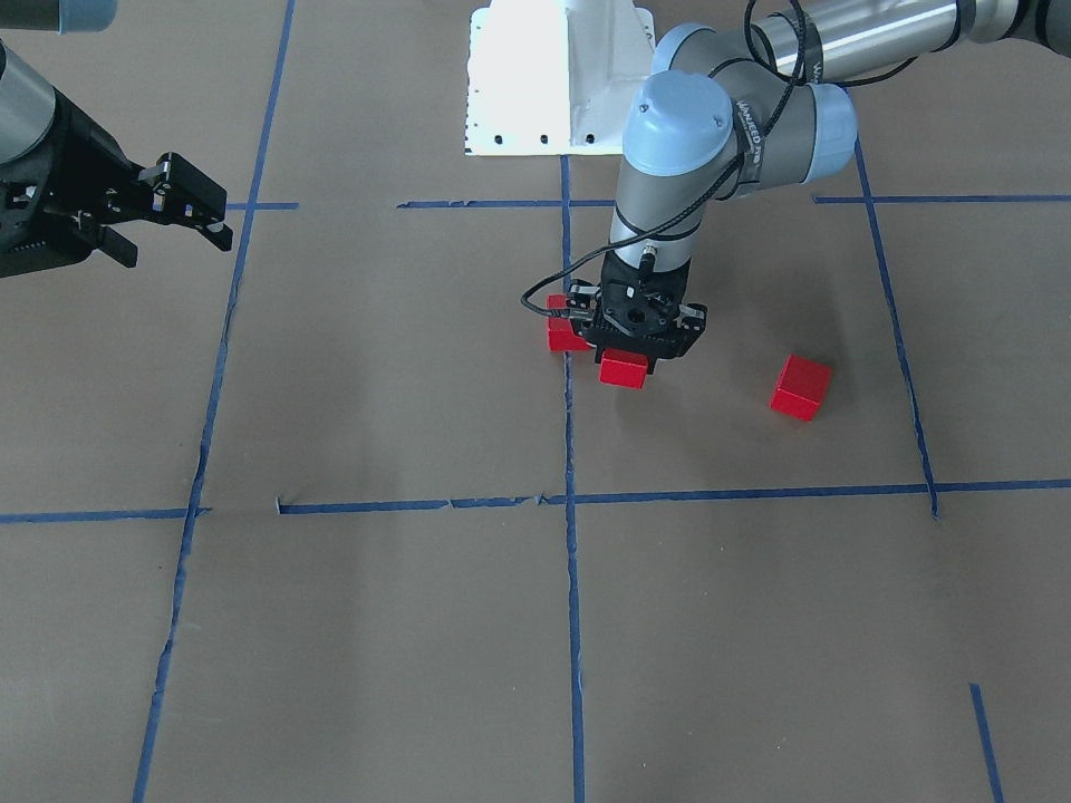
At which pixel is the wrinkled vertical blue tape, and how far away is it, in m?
(876, 240), 0.997 m
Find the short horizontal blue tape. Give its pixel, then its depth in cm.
(122, 513), 80.9 cm
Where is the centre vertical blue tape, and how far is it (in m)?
(576, 644), 0.776 m
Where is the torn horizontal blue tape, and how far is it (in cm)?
(364, 506), 82.0 cm
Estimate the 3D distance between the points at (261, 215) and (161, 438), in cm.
30.7
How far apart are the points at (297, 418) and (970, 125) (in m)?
0.97
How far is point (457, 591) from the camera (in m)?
0.79
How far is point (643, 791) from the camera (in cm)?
72.2
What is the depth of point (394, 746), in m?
0.73
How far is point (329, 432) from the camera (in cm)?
85.3
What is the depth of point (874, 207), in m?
1.01
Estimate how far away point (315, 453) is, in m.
0.84
